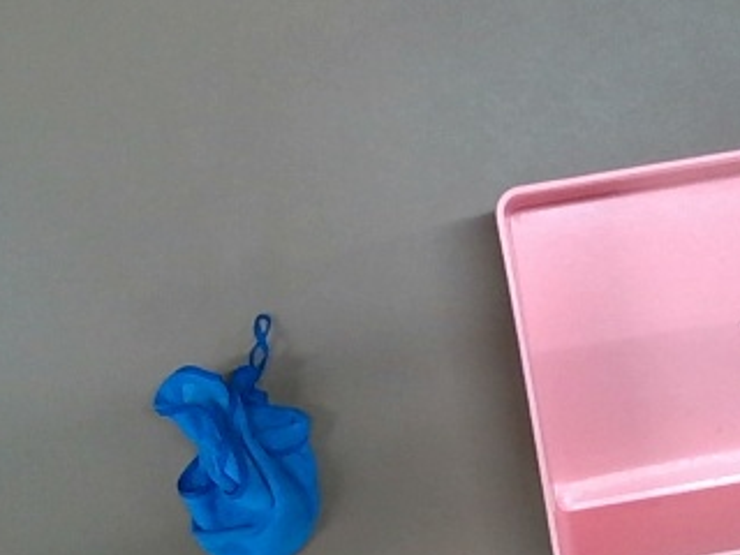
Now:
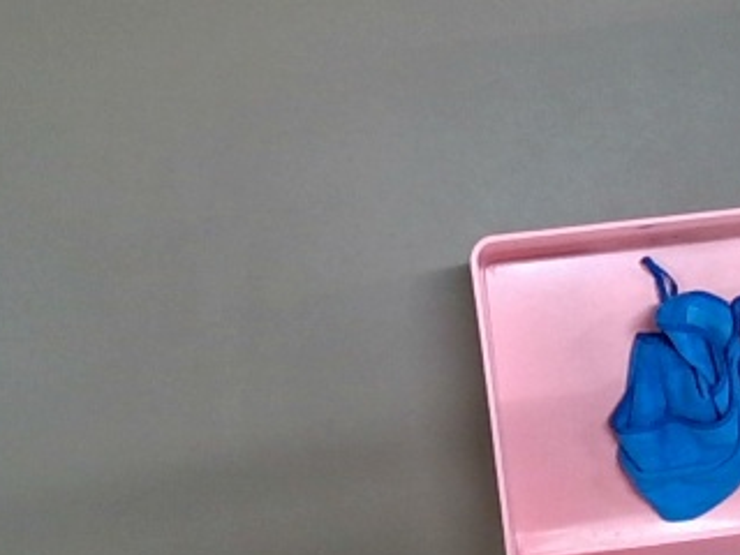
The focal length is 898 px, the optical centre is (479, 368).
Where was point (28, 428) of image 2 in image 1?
[57, 402]
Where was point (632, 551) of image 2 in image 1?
[672, 498]
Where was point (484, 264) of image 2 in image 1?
[509, 214]
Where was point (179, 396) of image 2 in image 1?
[205, 363]
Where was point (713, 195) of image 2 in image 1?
out of view
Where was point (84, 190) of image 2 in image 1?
[92, 156]
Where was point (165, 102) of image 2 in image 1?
[168, 59]
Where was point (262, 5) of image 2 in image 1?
out of view
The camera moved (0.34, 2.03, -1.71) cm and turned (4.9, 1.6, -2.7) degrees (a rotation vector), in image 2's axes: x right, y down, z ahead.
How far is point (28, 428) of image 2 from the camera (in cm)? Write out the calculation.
Same point in image 1: (57, 402)
Lens distortion: small
Corrected for the turn = (57, 402) rotated by (-4.9, -1.6, 2.7) degrees = (20, 459)
Disparity in y = 459 - 428 = 31 px
Pixels from centre = 459 - 368 = 91 px
Depth = (focal length · move down - pixels from centre · move ahead) / disparity = (898 · 2.03 - 91 · (-1.71)) / 31 = (1822.94 - (-155.61)) / 31 = 1978.55 / 31 = 63.8 cm
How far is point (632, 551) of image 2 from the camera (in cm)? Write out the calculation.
Same point in image 1: (672, 498)
Lens distortion: small
Corrected for the turn = (672, 498) rotated by (-4.9, -1.6, 2.7) degrees = (641, 585)
Disparity in y = 585 - 551 = 34 px
Pixels from centre = 585 - 368 = 217 px
Depth = (focal length · move down - pixels from centre · move ahead) / disparity = (898 · 2.03 - 217 · (-1.71)) / 34 = (1822.94 - (-371.07)) / 34 = 2194.01 / 34 = 64.5 cm
